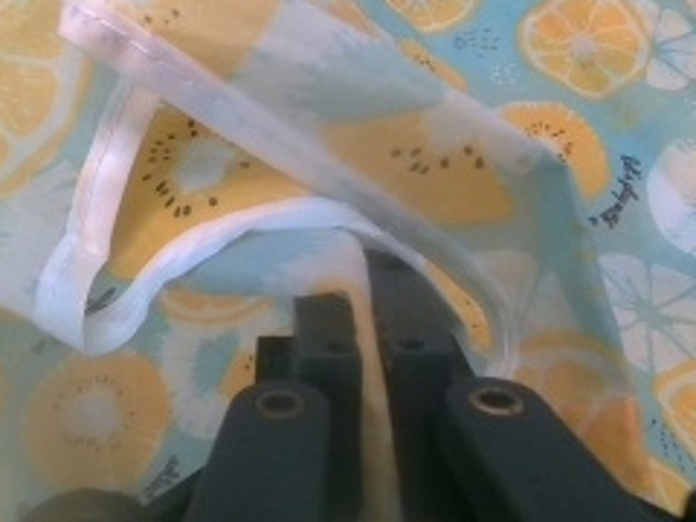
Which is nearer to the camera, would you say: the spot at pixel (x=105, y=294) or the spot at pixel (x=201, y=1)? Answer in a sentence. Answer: Checking the spot at pixel (x=105, y=294) against the spot at pixel (x=201, y=1), the one with less depth is the spot at pixel (x=201, y=1).
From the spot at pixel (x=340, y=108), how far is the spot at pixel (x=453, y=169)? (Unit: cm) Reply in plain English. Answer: Straight-line distance, the spot at pixel (x=340, y=108) to the spot at pixel (x=453, y=169): 2.6 cm.
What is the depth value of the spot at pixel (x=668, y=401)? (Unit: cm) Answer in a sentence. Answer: From the viewpoint of this photo, the spot at pixel (x=668, y=401) is 17.2 cm away.
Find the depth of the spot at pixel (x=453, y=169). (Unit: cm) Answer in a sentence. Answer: The z-distance from the camera to the spot at pixel (x=453, y=169) is 12.9 cm.
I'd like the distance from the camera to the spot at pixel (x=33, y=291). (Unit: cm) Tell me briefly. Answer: The spot at pixel (x=33, y=291) sits 13.4 cm from the camera.
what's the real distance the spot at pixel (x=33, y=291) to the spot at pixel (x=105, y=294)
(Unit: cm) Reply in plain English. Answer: Straight-line distance, the spot at pixel (x=33, y=291) to the spot at pixel (x=105, y=294): 1.6 cm.
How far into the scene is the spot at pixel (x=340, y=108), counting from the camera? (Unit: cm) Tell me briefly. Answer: The depth of the spot at pixel (x=340, y=108) is 12.1 cm.
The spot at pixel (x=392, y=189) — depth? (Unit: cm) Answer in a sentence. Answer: Looking through the camera, the spot at pixel (x=392, y=189) is about 13.0 cm away.
